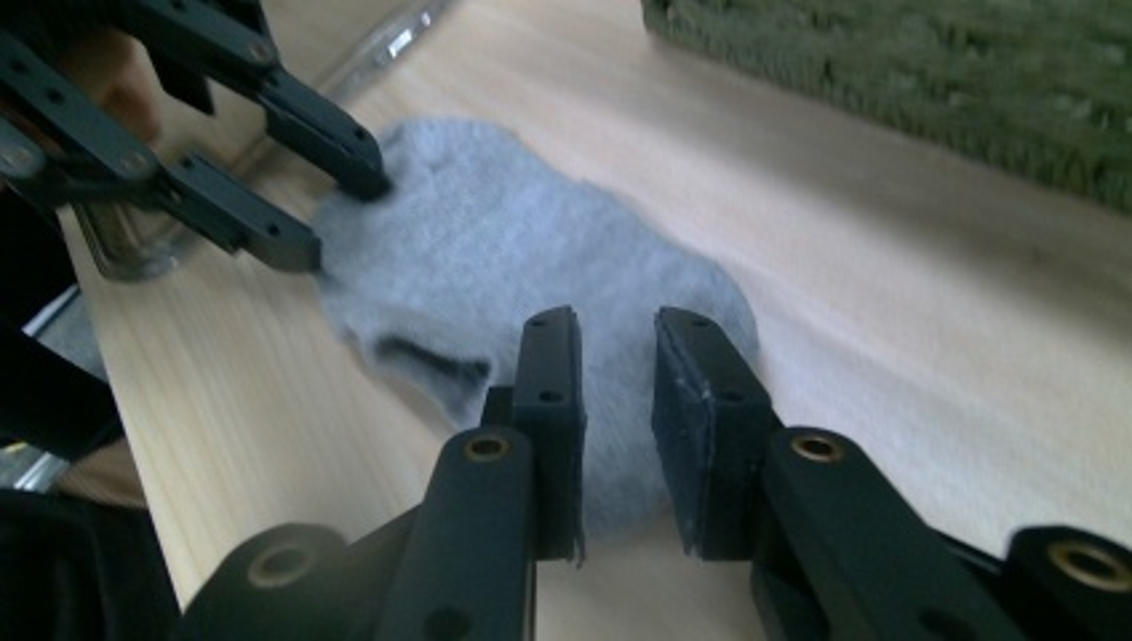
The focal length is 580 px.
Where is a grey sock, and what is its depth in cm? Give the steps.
Location: (497, 241)
Edges: (449, 413), (612, 199)
Size in pixels = √((612 - 449)² + (413 - 199)²) = 269 px
True size ≈ 6.7 cm
Depth = focal length · true size / size in pixels = 580 · 6.7 / 269 = 14.4 cm
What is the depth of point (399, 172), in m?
0.180
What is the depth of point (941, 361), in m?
0.107
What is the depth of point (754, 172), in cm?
14.1
